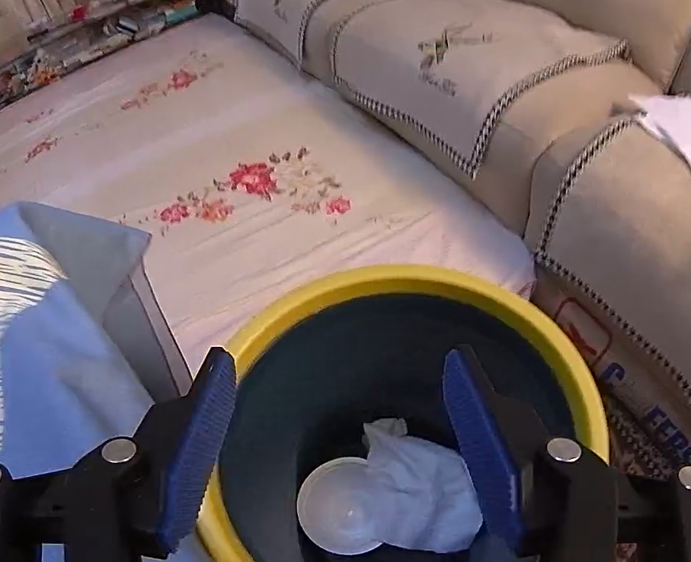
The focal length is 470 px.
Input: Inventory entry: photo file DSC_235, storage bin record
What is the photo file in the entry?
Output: The photo file is DSC_235.
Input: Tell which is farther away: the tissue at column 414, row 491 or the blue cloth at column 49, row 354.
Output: tissue
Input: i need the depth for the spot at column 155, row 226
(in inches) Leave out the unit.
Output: 39.7
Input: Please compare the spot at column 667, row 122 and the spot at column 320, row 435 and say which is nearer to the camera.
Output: spot at column 320, row 435
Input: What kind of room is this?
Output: It looks like a home living area with padded, sofa-like seating.
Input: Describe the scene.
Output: A gripper with two ridged fingers is held over a dark bin with a yellow rim, which has a round whitish item and a crumpled pale piece inside. Behind it is a flat surface covered with a floral cloth, next to beige seating with checked trim. Blue fabric lies at the left.
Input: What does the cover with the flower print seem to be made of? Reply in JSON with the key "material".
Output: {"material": "fabric"}
